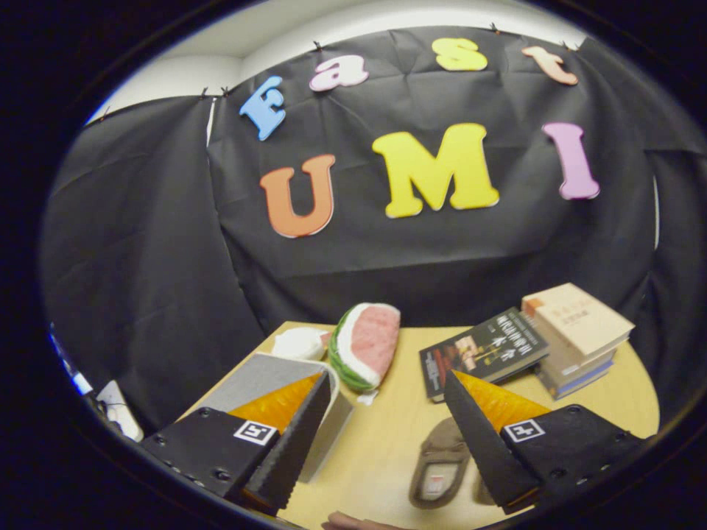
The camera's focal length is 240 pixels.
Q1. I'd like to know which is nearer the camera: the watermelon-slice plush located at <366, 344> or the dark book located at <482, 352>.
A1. the dark book

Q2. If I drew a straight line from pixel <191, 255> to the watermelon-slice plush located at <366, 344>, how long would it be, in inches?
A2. 35.6 in

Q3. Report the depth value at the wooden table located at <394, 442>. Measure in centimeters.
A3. 31.0 cm

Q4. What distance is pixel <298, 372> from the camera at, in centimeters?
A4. 38.5 cm

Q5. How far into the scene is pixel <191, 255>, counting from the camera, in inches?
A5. 35.2 in

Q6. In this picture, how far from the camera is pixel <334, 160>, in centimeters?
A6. 75.3 cm

